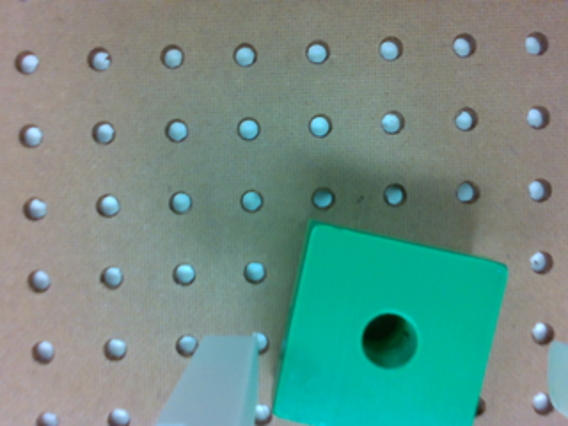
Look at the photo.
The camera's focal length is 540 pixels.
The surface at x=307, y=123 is 0 centimeters above the table.
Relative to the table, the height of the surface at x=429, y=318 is 3 centimeters.
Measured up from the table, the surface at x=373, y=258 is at 3 centimeters.
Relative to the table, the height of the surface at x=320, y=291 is 3 centimeters.
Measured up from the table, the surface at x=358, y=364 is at 3 centimeters.
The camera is 19 centimeters above the table.
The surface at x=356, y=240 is 3 centimeters above the table.
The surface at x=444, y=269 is 3 centimeters above the table.
